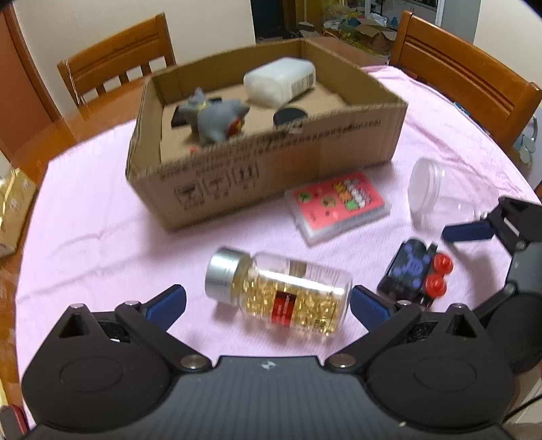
Okay, the capsule bottle at (281, 295) versus the white bottle at (281, 82): which one's closer to the camera?
The capsule bottle.
Given point (123, 55) and the grey toy animal at (213, 115), return the one closer to the camera.
The grey toy animal at (213, 115).
Distance of point (90, 106) from camera < 30 cm? (Y/N)
N.
Estimate the camera's range to point (123, 168). In centimetres, please.
About 28.4 cm.
Identify the one closer to the camera: point (411, 159) or point (467, 314).
Point (467, 314).
Calculate the distance from the capsule bottle at (281, 295) to point (411, 159). In centimetres, please.
About 22.6 cm.
